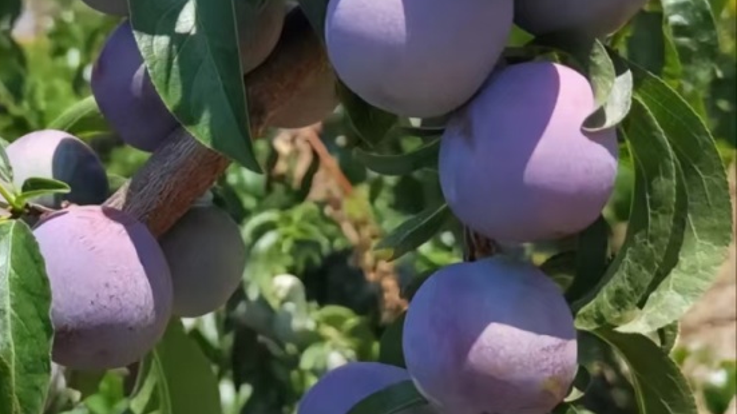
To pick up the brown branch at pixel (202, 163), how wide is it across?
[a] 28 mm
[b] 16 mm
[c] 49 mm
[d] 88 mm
b
